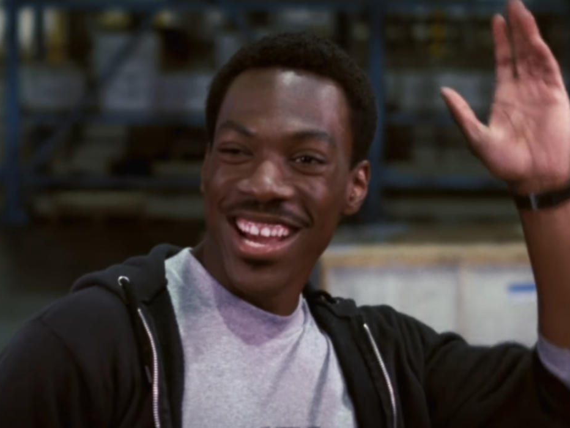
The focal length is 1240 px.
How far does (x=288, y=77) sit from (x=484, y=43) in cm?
1015

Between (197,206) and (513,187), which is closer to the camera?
(513,187)

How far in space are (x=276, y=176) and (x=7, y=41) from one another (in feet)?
30.1

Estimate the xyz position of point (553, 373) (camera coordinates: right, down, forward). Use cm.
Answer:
(46, 27, 210)

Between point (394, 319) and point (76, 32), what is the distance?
10.8 meters

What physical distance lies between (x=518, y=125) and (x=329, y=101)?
322 millimetres

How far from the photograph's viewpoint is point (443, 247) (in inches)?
222

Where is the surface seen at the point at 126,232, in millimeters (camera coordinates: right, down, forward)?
(-1419, 164, 11032)

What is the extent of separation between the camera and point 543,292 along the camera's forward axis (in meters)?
2.05

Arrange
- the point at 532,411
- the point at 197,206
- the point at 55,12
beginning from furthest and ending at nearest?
the point at 55,12
the point at 197,206
the point at 532,411

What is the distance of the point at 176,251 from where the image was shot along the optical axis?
88.0 inches

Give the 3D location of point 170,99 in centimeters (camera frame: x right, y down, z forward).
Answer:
(-100, -100, 1077)

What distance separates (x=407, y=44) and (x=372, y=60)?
1.31m

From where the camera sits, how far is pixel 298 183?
81.8 inches

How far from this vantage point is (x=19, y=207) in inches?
441

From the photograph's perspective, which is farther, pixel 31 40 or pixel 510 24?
pixel 31 40

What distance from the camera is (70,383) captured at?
72.5 inches

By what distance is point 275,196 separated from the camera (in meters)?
2.05

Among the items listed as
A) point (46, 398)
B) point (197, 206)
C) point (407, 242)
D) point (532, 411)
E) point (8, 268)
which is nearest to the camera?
point (46, 398)

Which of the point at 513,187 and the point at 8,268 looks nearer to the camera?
the point at 513,187

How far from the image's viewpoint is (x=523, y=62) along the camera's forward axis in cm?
207

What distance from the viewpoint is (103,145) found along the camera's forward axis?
12.0 meters

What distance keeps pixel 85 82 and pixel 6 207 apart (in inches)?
54.0
